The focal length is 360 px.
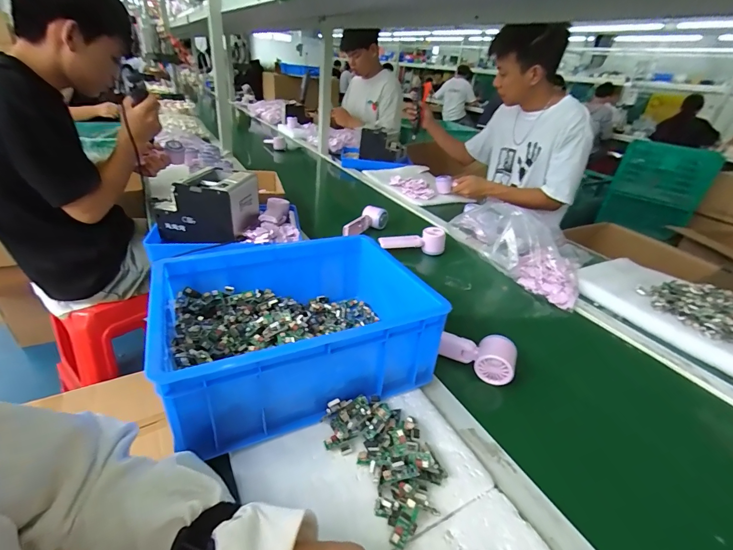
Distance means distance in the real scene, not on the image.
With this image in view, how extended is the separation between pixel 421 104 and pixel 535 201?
0.589 meters

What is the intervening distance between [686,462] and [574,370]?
0.216 m

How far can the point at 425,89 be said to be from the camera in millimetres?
1383

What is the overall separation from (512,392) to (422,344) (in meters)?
0.459

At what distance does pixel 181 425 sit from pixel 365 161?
1.340 meters

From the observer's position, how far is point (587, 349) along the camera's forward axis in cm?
73.8

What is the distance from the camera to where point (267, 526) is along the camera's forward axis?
272 mm

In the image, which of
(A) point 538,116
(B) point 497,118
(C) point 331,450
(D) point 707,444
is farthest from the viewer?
(B) point 497,118

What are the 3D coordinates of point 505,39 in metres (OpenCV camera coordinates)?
(0.424, -0.718, 1.084)

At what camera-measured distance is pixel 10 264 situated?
107.7 cm

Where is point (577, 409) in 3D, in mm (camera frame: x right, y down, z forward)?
(438, 280, 737)

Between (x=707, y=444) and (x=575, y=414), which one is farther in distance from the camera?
(x=575, y=414)

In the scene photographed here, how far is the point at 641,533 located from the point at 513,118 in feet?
3.973

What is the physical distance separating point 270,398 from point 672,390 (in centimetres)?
71.9

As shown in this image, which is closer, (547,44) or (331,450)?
(331,450)

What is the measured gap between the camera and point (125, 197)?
118.3cm

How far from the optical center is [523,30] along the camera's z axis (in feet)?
3.454

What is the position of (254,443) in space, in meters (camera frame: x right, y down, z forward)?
(-0.125, 0.188, 0.396)

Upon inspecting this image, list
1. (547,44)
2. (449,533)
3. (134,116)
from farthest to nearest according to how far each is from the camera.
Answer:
(547,44) > (134,116) > (449,533)

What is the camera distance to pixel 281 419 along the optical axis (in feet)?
1.354

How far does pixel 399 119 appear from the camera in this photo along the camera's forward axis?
7.033ft

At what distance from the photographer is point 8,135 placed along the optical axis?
0.740 m

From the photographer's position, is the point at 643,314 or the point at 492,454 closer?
the point at 492,454
